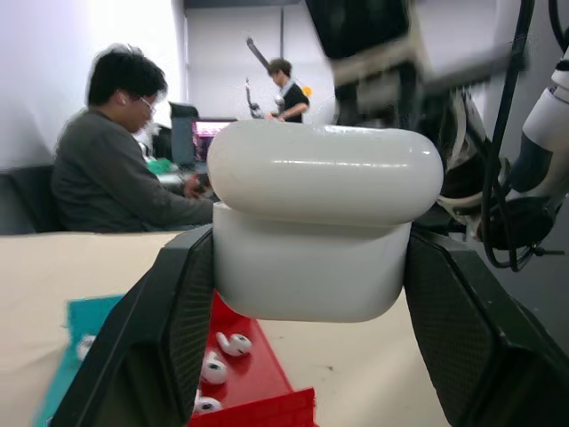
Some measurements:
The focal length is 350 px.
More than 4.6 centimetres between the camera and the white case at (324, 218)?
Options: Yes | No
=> Yes
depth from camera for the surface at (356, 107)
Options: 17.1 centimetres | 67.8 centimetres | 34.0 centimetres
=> 17.1 centimetres
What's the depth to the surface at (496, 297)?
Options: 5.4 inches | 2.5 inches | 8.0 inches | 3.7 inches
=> 2.5 inches
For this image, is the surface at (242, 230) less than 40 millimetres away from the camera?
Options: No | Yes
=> No
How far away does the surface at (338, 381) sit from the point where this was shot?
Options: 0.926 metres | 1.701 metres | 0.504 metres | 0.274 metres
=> 0.274 metres
